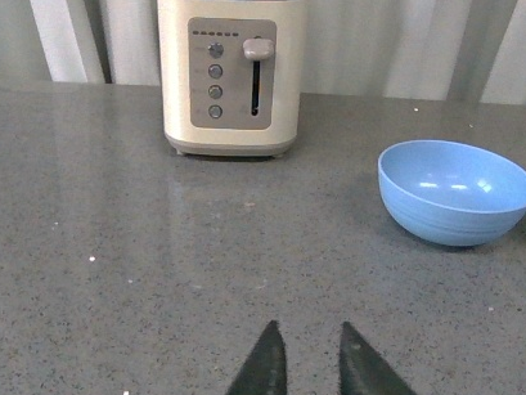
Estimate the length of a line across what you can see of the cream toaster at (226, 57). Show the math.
Physical size ≈ 14.2 cm
Endpoints: (161, 57), (302, 57)
Size in the image = 302 - 161 = 141 px
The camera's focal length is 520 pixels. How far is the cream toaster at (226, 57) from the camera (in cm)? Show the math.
Depth = focal length * physical size / size in the image = 520 * 14.2 / 141 = 52.4 cm
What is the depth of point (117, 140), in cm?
61.8
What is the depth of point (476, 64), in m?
0.786
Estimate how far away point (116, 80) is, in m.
0.786
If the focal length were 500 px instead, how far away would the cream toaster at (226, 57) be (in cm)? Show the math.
Depth = focal length * physical size / size in the image = 500 * 14.2 / 141 = 50.4 cm
